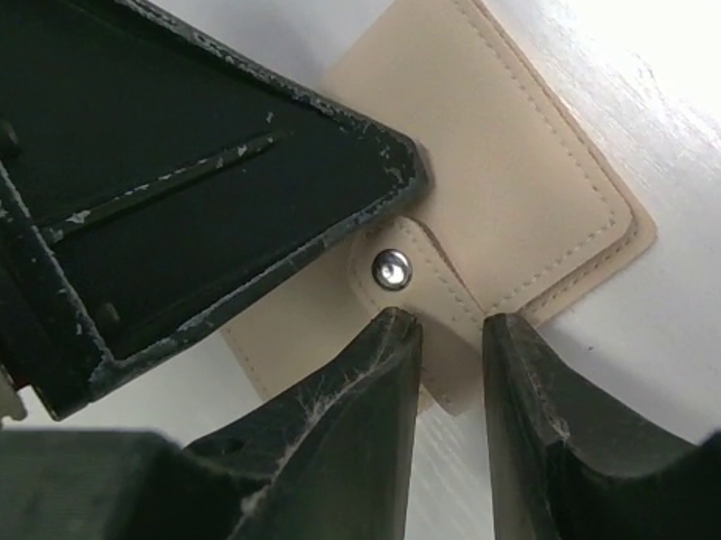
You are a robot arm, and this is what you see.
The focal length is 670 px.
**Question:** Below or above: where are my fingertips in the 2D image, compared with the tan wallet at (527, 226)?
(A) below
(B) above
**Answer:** (A) below

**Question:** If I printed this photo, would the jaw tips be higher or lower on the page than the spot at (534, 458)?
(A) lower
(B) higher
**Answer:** (B) higher

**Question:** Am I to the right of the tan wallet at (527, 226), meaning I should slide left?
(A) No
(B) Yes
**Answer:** (A) No

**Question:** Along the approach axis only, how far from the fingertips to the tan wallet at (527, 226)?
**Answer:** 0.8 inches

